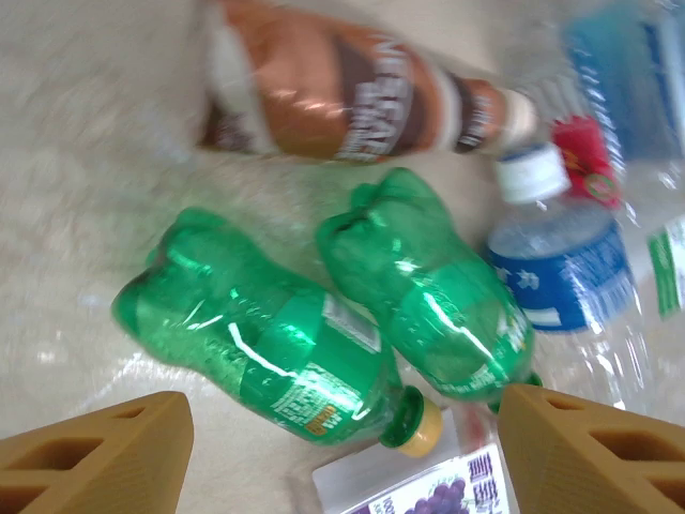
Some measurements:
nearer item, the surface at column 387, row 401 vs the glossy green bottle at column 268, row 343 ... the glossy green bottle at column 268, row 343
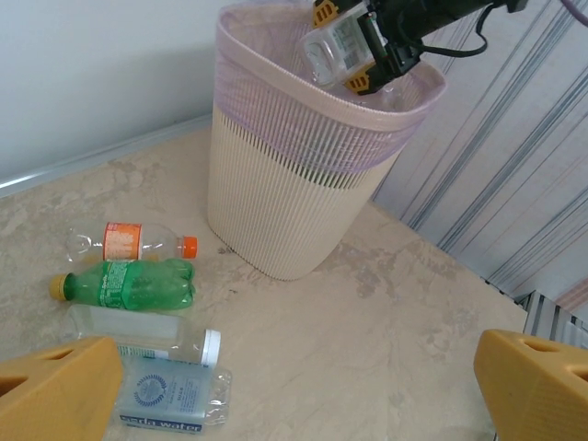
nearer item, the bin at column 276, row 203 vs the white-capped bottle at column 147, row 334 ... the white-capped bottle
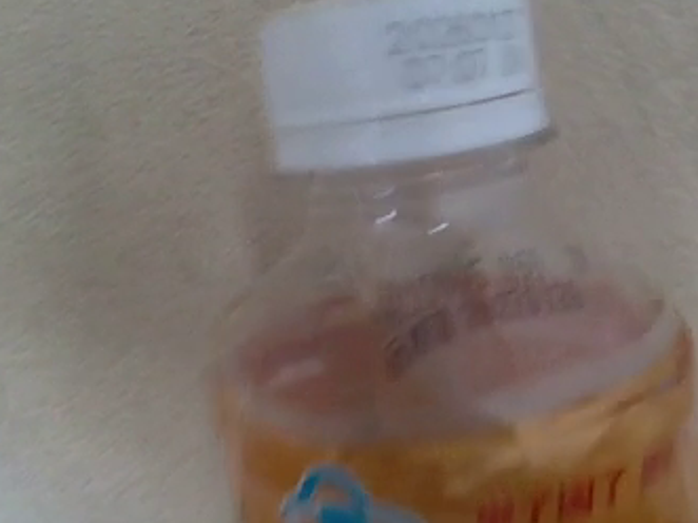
nearer item, the white-capped bottle at column 458, row 483 vs the surface at column 203, row 467 ... the white-capped bottle at column 458, row 483
